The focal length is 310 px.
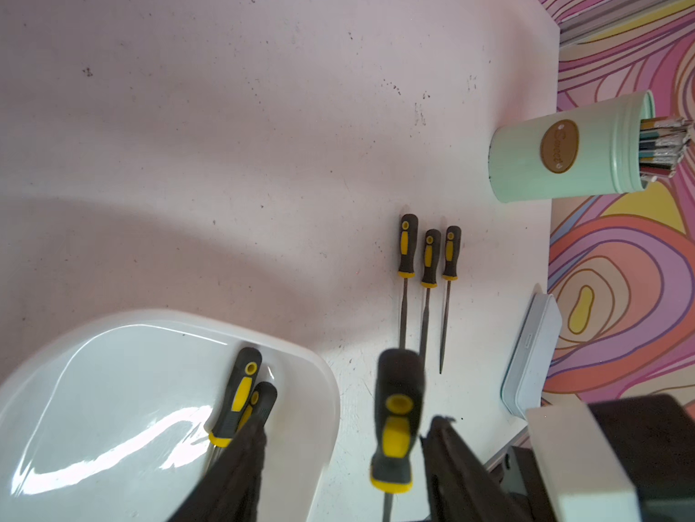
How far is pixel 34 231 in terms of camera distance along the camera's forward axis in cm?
15.1

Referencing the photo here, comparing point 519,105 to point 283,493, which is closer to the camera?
point 283,493

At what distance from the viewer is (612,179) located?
34.5cm

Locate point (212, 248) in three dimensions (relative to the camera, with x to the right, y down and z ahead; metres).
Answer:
(-0.091, -0.008, 0.205)

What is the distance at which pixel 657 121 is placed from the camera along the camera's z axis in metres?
0.310

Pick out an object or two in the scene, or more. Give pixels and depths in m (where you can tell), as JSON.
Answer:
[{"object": "white lid", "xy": [531, 351], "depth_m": 0.507}, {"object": "handle", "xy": [396, 418]}]

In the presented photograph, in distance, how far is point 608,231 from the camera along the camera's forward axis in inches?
23.06

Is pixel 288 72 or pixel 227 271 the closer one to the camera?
pixel 227 271

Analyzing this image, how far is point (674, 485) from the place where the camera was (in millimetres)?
92

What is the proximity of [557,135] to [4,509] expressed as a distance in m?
0.542

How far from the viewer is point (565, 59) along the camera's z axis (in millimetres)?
631

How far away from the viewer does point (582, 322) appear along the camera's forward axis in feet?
2.031

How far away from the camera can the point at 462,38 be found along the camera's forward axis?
1.246 feet

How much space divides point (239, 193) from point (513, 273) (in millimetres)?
459

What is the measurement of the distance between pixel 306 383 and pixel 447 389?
0.844ft

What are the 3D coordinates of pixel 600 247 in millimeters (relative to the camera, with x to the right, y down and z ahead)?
(488, -25, 595)

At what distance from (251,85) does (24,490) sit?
0.253 metres

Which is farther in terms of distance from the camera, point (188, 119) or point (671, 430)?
point (188, 119)
